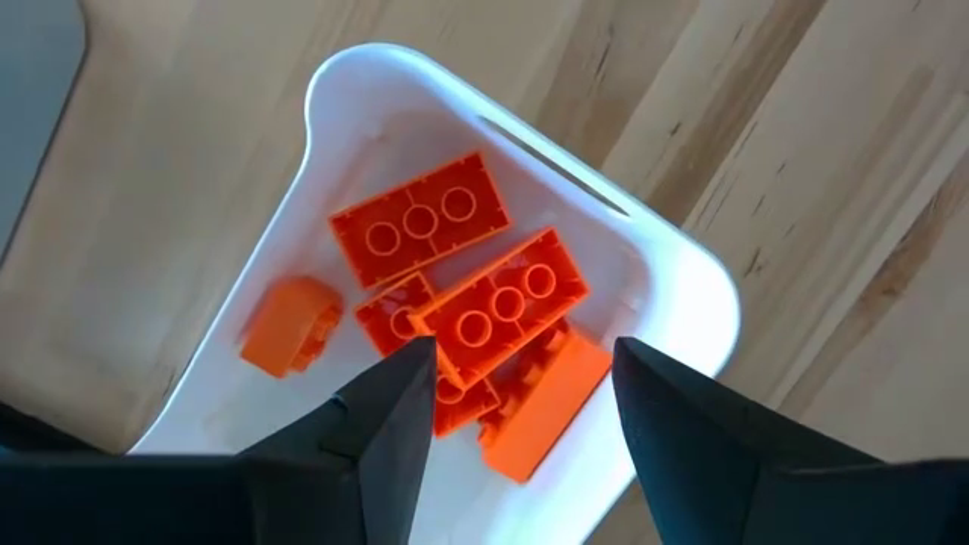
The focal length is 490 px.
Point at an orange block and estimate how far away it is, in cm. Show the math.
Location: (432, 217)
Edge pixels: (345, 255), (495, 188)
Size in pixels = √((495 − 345)² + (255 − 188)²) = 164 px
Physical size ≈ 6.3 cm
Distance = focal length × physical size / size in pixels = 490 × 6.3 / 164 = 18.8 cm
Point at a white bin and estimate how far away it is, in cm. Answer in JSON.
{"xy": [398, 118], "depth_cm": 21.0}
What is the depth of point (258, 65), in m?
0.206
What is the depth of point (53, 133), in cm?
20.7
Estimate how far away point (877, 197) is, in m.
0.214
